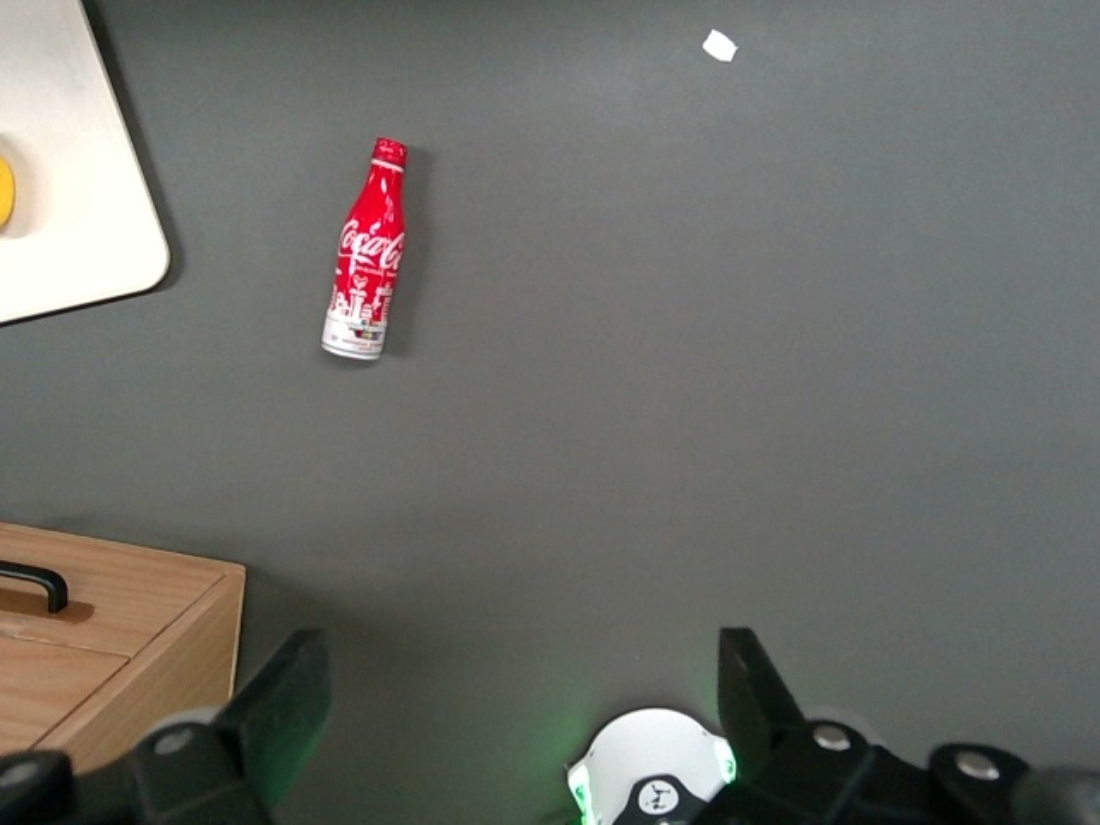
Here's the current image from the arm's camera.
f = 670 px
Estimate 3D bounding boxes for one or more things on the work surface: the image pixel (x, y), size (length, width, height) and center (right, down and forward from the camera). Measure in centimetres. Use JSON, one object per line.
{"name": "red coca-cola bottle", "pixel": [372, 234], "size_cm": [18.8, 5.2, 4.3], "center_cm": [-15.6, -14.2, 58.9]}

